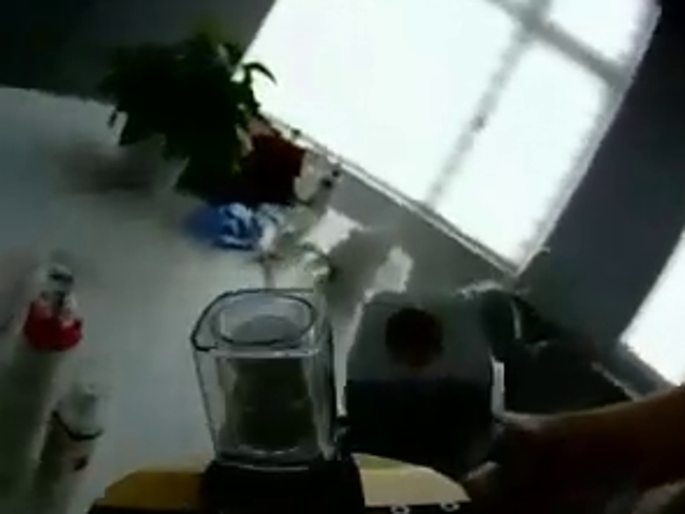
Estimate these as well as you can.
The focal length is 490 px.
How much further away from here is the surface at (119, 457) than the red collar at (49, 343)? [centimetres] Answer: 10.3
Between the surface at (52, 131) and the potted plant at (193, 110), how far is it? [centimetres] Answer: 36.4
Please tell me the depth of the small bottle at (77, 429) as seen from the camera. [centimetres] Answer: 25.6
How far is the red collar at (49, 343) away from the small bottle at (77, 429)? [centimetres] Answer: 5.7
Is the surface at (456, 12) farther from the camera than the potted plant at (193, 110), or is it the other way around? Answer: surface at (456, 12)
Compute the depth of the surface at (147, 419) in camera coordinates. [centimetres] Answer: 41.4
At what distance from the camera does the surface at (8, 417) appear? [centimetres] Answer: 23.5
